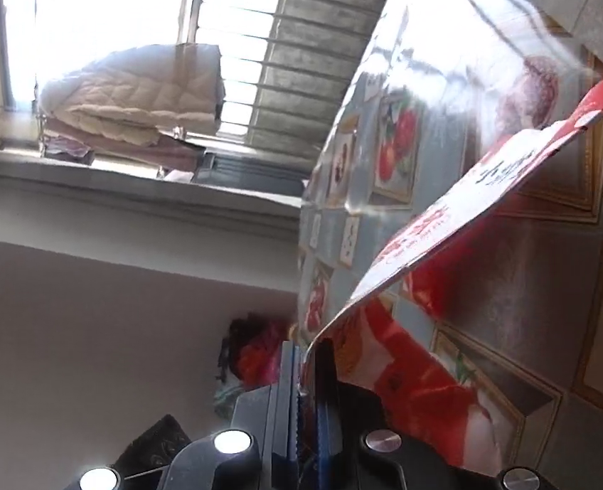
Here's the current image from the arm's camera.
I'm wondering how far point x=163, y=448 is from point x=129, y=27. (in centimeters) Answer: 246.6
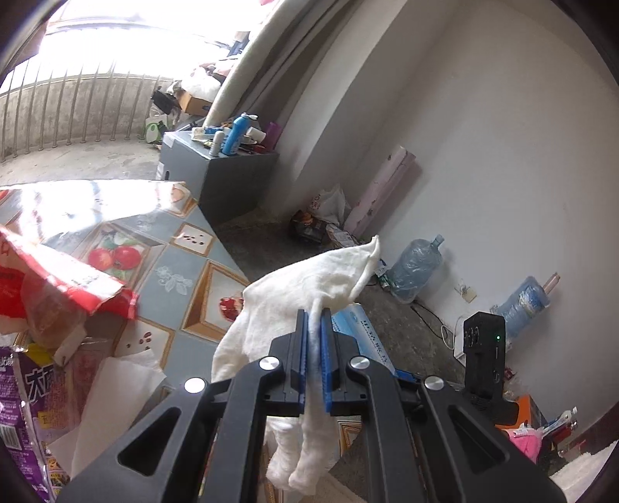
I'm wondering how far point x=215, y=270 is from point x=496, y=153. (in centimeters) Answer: 170.9
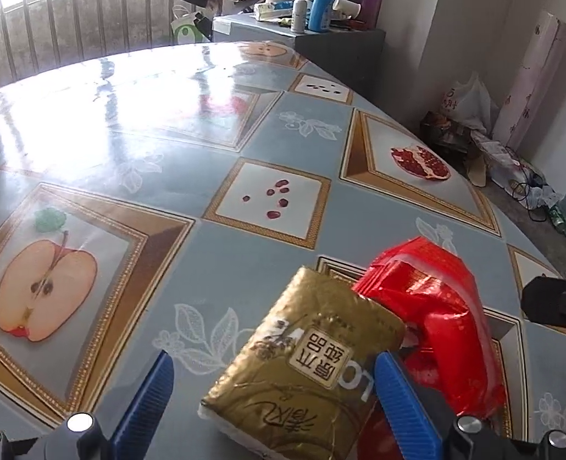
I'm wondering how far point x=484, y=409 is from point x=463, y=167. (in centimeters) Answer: 130.6
